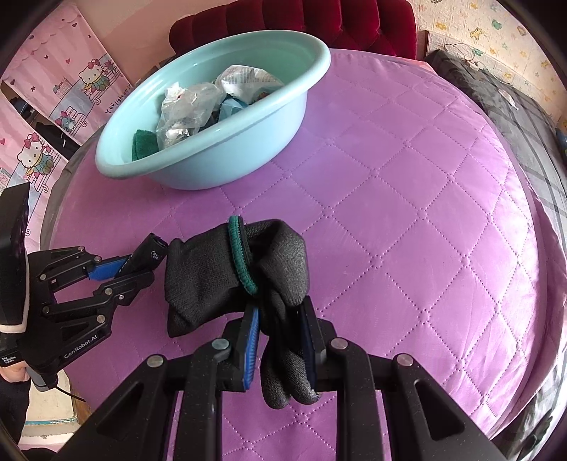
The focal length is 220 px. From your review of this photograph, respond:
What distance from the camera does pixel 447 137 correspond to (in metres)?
0.173

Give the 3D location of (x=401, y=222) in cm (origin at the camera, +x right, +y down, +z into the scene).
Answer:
(10.1, -2.0, 16.1)

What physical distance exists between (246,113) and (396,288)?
0.518 ft

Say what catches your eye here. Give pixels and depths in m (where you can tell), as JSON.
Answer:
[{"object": "green cloth", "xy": [144, 145], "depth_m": 0.207}, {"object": "green cuff band", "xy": [238, 254]}, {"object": "basin", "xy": [227, 156], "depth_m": 0.157}]

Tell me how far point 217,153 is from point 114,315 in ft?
0.727

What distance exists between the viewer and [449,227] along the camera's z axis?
0.483 feet

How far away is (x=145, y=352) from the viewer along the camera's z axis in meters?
0.176

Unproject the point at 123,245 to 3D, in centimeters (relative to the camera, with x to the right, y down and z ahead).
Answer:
(-19.7, -0.1, 22.5)

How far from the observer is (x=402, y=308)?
14.0cm

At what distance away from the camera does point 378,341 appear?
5.38 inches

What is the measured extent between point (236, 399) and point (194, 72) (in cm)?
40.8

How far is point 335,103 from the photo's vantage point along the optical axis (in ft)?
0.744

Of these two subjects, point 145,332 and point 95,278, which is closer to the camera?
point 95,278

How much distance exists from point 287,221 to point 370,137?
130mm

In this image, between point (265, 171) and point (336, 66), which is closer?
point (265, 171)

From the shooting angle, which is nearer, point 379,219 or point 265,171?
point 379,219

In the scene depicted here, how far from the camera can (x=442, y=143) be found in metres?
0.173

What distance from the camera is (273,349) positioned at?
104 mm
